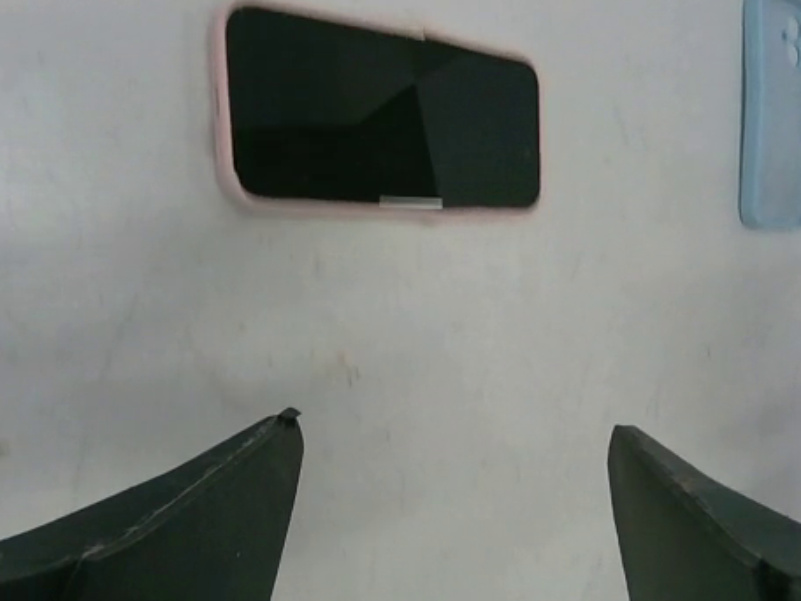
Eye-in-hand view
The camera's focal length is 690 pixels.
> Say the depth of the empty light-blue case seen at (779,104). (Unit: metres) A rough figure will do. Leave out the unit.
0.46
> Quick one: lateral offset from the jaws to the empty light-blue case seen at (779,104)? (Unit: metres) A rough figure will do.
right: 0.20
